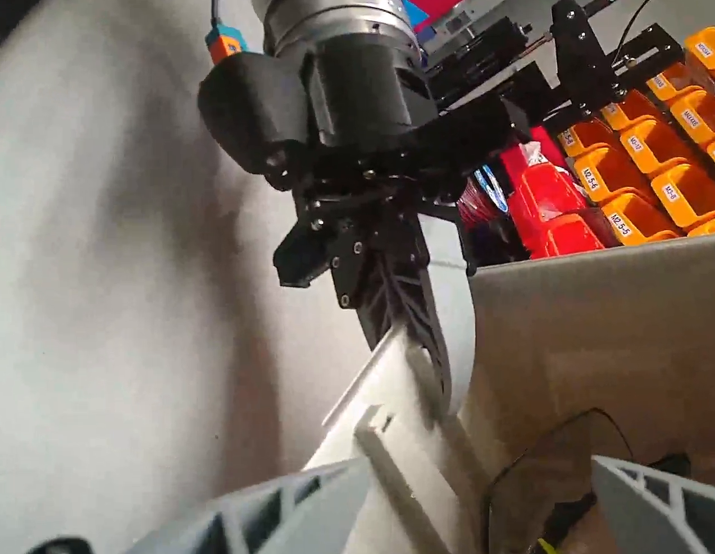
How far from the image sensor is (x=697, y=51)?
2.220 feet

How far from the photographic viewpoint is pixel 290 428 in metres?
0.296

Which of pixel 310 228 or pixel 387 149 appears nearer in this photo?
pixel 387 149

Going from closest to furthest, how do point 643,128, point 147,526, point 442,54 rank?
point 147,526 → point 643,128 → point 442,54

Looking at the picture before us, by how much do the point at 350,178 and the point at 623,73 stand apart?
0.612 m

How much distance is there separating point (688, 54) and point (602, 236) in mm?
349

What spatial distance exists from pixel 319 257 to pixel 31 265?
0.122 metres

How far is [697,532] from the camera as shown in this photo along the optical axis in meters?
0.075

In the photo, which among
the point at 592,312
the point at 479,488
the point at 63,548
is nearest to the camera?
the point at 63,548

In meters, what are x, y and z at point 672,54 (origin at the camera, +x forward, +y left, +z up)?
(0.645, -0.399, 0.301)

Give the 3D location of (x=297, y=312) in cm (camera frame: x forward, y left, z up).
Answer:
(35.6, 3.9, -2.2)

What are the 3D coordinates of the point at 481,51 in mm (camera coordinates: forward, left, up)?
(799, -175, 338)

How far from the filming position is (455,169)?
22.9 cm

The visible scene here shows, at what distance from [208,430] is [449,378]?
113mm

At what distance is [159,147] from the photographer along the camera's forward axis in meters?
0.339

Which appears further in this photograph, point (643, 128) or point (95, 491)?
point (643, 128)

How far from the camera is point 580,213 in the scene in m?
0.575

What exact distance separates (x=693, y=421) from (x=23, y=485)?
0.903 ft

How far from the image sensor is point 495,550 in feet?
0.817

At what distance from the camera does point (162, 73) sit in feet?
1.240

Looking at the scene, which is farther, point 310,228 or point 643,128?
point 643,128

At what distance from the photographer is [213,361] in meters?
0.282

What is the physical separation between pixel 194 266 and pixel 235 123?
0.112 metres
